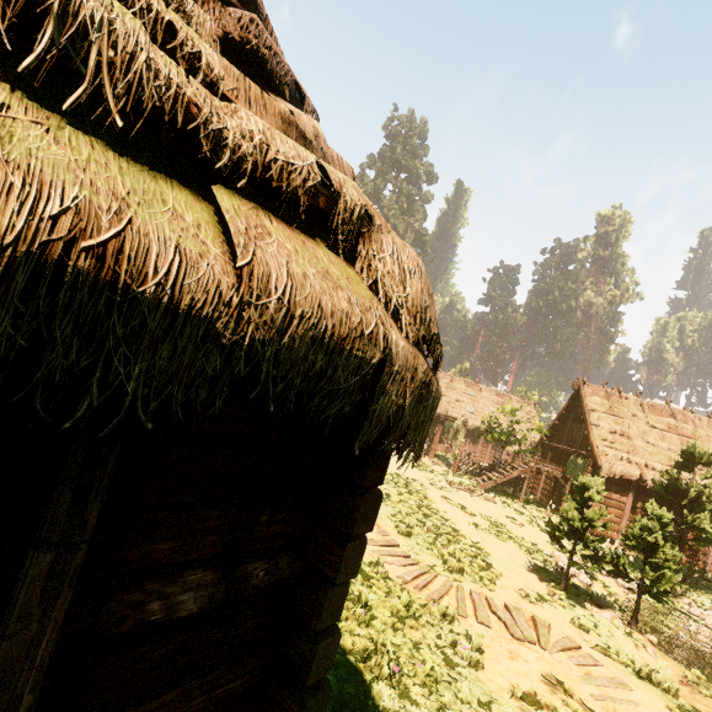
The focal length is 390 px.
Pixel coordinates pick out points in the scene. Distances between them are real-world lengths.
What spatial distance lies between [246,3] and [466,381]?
4254 centimetres

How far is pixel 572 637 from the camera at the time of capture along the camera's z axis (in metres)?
9.32

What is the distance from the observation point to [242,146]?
5.49ft

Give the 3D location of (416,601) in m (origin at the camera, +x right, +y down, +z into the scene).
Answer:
(1.27, 5.20, 8.27)

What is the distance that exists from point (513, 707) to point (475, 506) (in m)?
12.7

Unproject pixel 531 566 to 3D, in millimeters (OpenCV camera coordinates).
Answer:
(6062, 7255, 13542)

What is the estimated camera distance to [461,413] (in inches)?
1551

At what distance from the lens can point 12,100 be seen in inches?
41.4

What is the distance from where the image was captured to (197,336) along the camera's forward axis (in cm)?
128

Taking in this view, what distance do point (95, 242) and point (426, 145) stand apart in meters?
81.6

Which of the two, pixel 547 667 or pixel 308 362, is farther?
pixel 547 667

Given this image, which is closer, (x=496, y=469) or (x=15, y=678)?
(x=15, y=678)

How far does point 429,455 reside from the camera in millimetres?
30591

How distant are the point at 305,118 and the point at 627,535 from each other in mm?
14442

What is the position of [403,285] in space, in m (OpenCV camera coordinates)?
(0.29, -0.43, 2.39)

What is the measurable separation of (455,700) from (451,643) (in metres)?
1.43

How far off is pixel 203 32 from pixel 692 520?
22069 mm

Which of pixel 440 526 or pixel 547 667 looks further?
pixel 440 526

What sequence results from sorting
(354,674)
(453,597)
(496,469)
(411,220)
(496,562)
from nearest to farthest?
(354,674)
(453,597)
(496,562)
(496,469)
(411,220)

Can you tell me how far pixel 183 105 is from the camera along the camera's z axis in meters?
1.47

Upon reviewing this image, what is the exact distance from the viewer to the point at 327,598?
2882mm

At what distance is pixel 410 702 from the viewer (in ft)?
17.0

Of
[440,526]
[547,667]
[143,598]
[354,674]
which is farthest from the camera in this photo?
[440,526]
